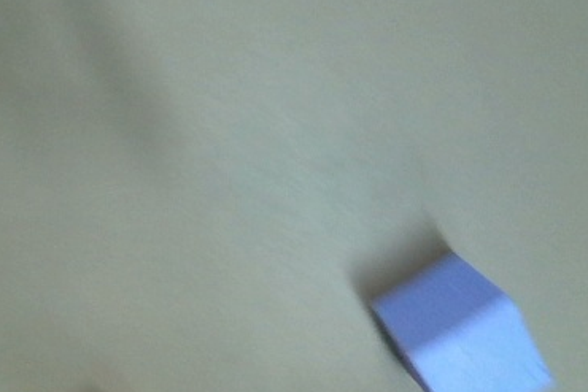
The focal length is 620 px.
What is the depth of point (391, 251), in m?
0.35
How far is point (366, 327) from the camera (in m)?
0.37
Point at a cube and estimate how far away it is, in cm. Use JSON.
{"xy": [461, 338], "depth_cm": 31.2}
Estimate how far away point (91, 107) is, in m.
0.31
